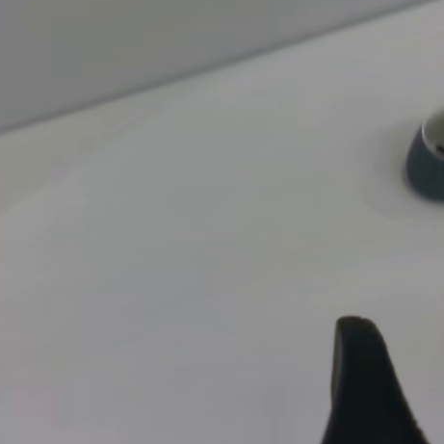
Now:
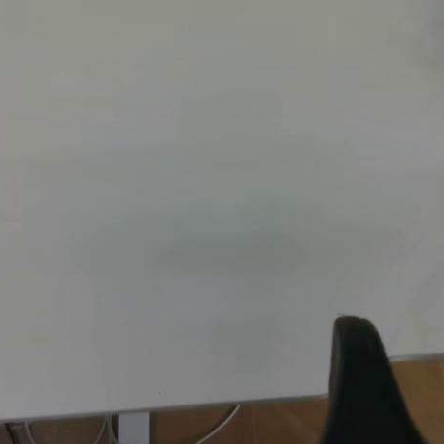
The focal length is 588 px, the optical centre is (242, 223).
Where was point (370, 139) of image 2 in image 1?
[345, 286]
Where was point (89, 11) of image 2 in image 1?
[91, 231]
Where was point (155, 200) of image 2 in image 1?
[188, 387]
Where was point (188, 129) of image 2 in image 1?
[198, 315]
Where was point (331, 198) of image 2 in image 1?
[329, 347]
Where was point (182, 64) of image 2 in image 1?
[178, 258]
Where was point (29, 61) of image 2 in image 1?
[53, 288]
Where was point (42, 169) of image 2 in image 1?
[89, 384]
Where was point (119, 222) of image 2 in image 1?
[164, 414]
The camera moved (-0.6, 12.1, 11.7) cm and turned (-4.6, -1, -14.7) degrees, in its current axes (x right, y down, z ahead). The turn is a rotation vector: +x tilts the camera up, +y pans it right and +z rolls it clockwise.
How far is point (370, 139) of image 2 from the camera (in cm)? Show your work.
Match in image 1: (345, 286)
Lens distortion: small
Corrected for the turn = (345, 286) rotated by (4.6, 1, 14.7) degrees = (341, 264)
Disparity in y = 264 - 139 = 125 px
Pixels from centre = 264 - 223 = 41 px
Depth = (focal length * move down - pixels from centre * move ahead) / disparity = (588 * 12.1 - 41 * 11.7) / 125 = (7114.8 - 479.7) / 125 = 6635.1 / 125 = 53.1 cm
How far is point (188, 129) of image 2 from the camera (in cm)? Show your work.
Match in image 1: (198, 315)
Lens distortion: small
Corrected for the turn = (198, 315) rotated by (4.6, 1, 14.7) degrees = (193, 255)
Disparity in y = 255 - 129 = 126 px
Pixels from centre = 255 - 223 = 32 px
Depth = (focal length * move down - pixels from centre * move ahead) / disparity = (588 * 12.1 - 32 * 11.7) / 126 = (7114.8 - 374.4) / 126 = 6740.4 / 126 = 53.5 cm
